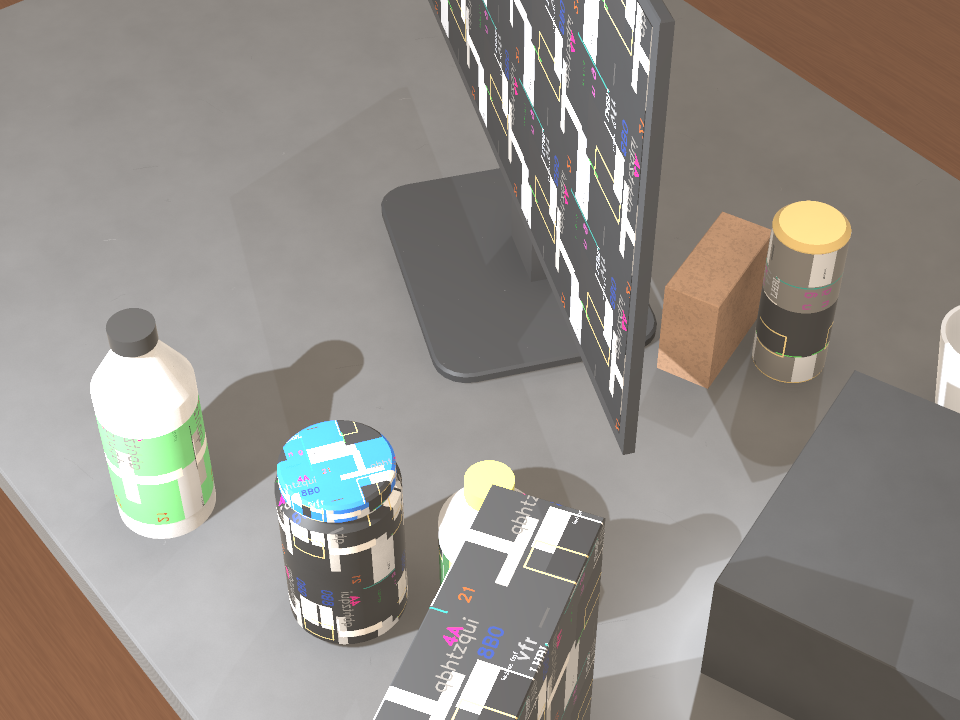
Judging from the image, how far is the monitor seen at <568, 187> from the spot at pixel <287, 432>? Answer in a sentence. The monitor seen at <568, 187> and the spot at pixel <287, 432> sit about 0.276 m from each other.
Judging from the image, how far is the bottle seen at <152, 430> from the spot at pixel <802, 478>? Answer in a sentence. The bottle seen at <152, 430> and the spot at pixel <802, 478> sit about 0.403 m from each other.
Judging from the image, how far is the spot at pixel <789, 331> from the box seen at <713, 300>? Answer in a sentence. The spot at pixel <789, 331> and the box seen at <713, 300> sit about 0.062 m from each other.
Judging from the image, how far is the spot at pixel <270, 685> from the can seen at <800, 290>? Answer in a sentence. The spot at pixel <270, 685> and the can seen at <800, 290> sit about 0.440 m from each other.
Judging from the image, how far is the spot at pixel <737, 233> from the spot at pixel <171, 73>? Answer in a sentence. The spot at pixel <737, 233> and the spot at pixel <171, 73> sit about 0.552 m from each other.
